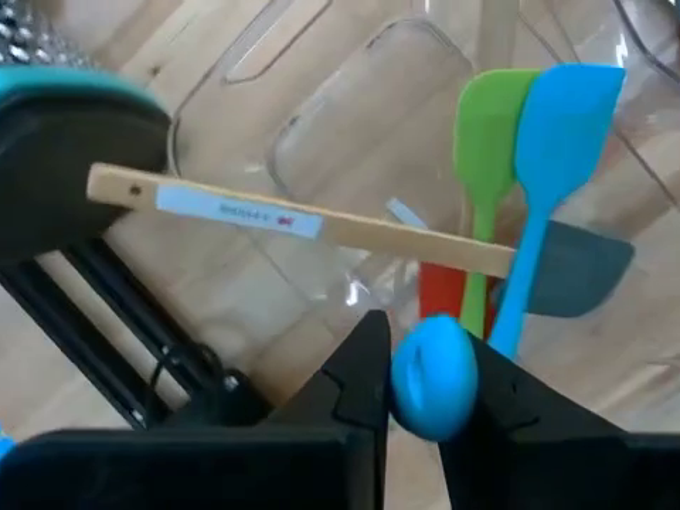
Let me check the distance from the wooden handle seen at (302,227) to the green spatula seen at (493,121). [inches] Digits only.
4.0
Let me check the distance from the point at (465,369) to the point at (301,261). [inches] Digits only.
10.0
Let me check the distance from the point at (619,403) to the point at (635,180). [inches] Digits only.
6.1
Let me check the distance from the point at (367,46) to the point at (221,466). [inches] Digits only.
11.7
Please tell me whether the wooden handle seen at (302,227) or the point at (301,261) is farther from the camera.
point at (301,261)
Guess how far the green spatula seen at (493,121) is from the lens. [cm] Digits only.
21.3
